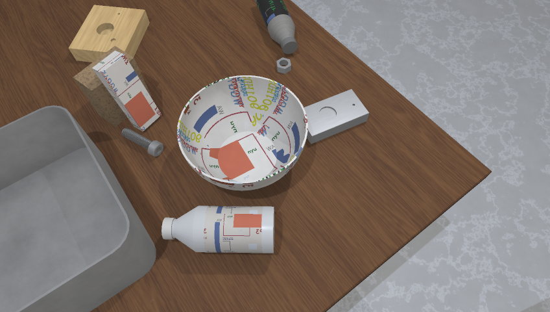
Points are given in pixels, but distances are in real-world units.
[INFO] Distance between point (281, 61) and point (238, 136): 7.1 inches
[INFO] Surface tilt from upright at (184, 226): 56°
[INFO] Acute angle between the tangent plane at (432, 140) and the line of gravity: 90°
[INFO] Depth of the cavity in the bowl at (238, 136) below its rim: 3.5 inches
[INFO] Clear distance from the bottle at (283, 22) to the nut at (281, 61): 0.4 inches
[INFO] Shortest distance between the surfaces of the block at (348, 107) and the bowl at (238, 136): 1.2 inches
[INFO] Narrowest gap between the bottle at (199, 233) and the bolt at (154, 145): 4.9 inches
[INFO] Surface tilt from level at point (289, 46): 89°
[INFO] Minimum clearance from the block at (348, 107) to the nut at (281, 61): 4.0 inches
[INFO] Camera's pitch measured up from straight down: 30°
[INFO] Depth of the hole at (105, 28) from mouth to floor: 0.6 inches
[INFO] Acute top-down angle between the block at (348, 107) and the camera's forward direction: 66°
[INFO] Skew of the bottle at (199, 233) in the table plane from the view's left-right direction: 1°
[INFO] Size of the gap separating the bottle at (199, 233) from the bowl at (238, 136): 0.8 inches
